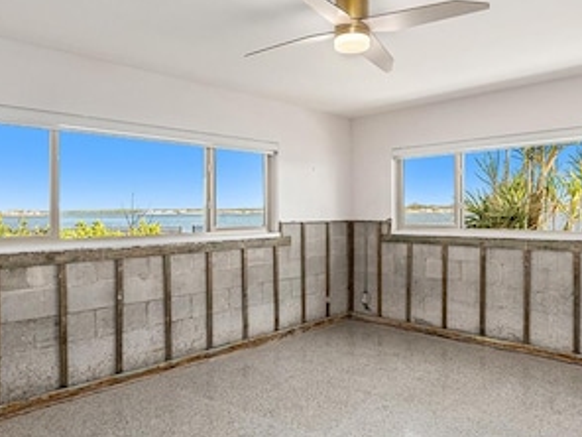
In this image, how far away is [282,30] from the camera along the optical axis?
3.27 m

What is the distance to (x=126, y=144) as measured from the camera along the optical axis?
14.1 feet

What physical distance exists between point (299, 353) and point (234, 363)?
646 millimetres

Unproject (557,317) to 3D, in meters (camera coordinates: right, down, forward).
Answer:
(2.44, 0.91, 4.48)

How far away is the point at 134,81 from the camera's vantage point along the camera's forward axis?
4.16 metres

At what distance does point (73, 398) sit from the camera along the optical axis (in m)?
3.69

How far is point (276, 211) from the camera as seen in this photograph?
17.6 feet

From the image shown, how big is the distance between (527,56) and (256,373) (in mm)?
3331

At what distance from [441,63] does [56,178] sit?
10.3ft

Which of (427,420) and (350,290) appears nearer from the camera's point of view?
(427,420)

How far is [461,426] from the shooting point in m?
3.11

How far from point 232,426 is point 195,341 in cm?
152

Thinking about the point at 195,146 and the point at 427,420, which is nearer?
the point at 427,420

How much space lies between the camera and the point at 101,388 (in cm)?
386

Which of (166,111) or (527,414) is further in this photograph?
(166,111)

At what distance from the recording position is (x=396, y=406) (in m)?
3.45

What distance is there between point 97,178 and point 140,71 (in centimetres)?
96

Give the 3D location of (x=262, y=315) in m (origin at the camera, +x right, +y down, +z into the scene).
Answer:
(-0.29, 1.02, 5.19)

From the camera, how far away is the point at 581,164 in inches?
176

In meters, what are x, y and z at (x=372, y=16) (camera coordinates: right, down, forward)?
(0.44, -1.09, 2.68)

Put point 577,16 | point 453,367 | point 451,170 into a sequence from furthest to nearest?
1. point 451,170
2. point 453,367
3. point 577,16

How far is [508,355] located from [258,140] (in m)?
3.20

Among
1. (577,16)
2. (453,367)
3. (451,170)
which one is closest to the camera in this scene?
(577,16)
